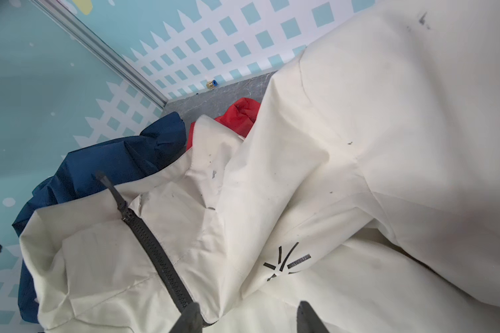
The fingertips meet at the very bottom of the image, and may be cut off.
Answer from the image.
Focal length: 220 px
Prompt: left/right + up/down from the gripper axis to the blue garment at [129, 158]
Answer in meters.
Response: left by 0.232 m, down by 0.047 m

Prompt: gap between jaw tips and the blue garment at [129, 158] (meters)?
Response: 0.417 m

